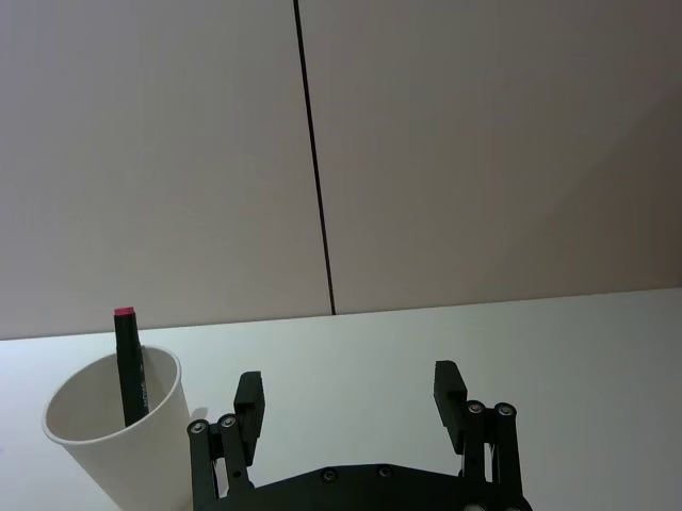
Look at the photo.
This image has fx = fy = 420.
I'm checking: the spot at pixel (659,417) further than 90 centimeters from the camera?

Nope.

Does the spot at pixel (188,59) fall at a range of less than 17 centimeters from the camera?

Nope.

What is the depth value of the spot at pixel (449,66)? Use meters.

0.383 meters.

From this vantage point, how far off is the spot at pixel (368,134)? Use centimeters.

41.6 centimeters.

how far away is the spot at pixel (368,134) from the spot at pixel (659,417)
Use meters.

0.374 meters.

